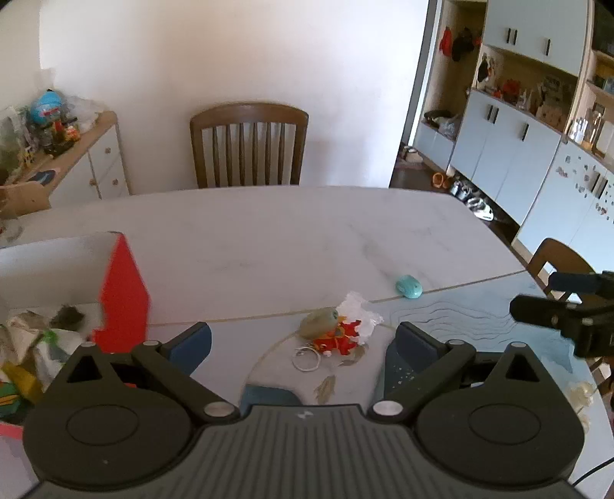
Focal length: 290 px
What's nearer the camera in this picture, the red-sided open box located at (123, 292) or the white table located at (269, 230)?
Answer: the red-sided open box
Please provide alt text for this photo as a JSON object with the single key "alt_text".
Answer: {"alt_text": "Black gripper parts in front of a white table holding a few small items and a red-sided box, with a wooden chair behind it and white cabinets to the right."}
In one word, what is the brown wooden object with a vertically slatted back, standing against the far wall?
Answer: Chair
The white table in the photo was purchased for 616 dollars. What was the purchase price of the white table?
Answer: The white table was purchased for 616 dollars.
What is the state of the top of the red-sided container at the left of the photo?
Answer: Open, with items inside
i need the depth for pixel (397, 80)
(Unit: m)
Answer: about 1.039m
